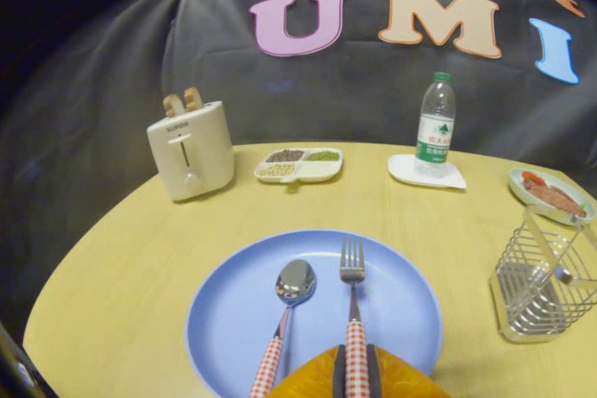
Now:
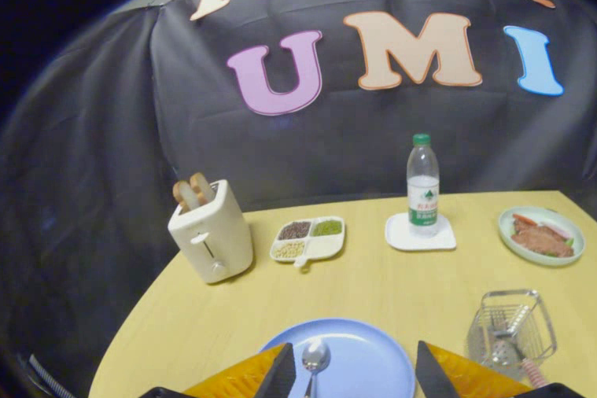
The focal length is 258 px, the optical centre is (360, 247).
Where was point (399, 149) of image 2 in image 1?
[409, 105]
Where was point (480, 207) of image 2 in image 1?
[487, 166]
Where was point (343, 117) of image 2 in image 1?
[357, 62]
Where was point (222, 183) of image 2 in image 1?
[216, 103]
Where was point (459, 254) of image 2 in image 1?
[469, 196]
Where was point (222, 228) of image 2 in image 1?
[206, 135]
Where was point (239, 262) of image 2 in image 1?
[216, 176]
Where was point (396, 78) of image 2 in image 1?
[417, 36]
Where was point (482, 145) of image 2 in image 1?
[493, 112]
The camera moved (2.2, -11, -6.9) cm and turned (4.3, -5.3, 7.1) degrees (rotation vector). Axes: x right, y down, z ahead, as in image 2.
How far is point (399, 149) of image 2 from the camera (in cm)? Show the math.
In image 1: (409, 105)
Lens distortion: too large to triangulate
Estimated depth ≈ 68.2 cm
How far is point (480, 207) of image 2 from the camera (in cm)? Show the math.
In image 1: (487, 166)
Lens distortion: too large to triangulate
Estimated depth ≈ 60.6 cm
